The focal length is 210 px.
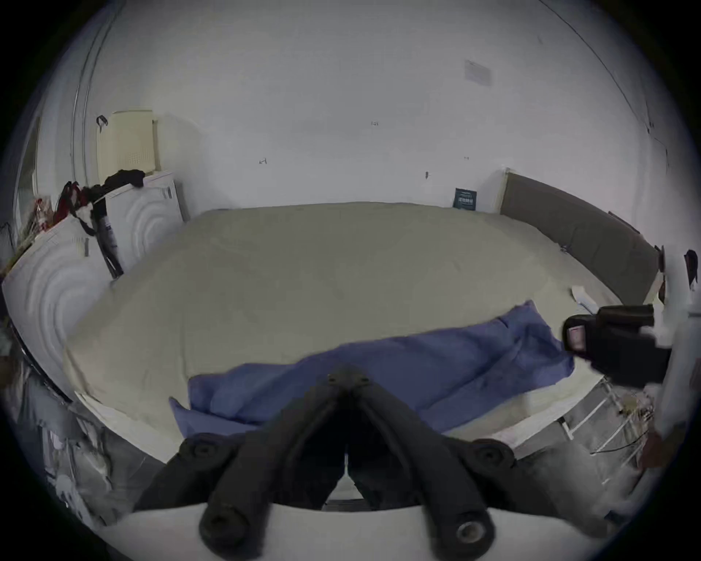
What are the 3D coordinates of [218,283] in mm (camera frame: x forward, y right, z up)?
(448, -331, -5)

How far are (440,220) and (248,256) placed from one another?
0.827 metres

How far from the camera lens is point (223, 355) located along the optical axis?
29.1 centimetres

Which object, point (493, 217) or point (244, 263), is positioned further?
point (493, 217)

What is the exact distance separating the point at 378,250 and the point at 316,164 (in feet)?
2.603

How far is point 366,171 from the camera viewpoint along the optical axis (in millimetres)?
1103

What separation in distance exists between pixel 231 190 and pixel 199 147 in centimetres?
39.4

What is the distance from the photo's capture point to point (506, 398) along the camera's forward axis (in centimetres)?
21.6

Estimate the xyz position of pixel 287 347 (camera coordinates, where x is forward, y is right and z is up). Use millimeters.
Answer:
(318, -103, -107)

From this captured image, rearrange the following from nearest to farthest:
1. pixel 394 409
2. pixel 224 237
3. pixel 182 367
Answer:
pixel 394 409, pixel 182 367, pixel 224 237

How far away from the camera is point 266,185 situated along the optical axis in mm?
1104

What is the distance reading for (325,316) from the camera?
37.9cm

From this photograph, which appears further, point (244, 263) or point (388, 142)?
point (388, 142)

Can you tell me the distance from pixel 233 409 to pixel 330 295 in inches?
11.26

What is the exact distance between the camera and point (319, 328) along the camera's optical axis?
1.159 feet

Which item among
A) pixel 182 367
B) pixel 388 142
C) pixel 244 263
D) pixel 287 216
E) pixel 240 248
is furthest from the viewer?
pixel 388 142

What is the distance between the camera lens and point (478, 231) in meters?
0.790

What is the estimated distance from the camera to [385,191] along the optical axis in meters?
1.175

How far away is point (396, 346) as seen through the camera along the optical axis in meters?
0.309

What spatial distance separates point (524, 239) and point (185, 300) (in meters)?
1.301

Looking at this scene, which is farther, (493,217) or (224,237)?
(493,217)

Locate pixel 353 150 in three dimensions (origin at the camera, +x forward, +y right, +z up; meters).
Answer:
(1.029, 0.017, 0.744)

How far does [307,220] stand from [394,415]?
33.45 inches
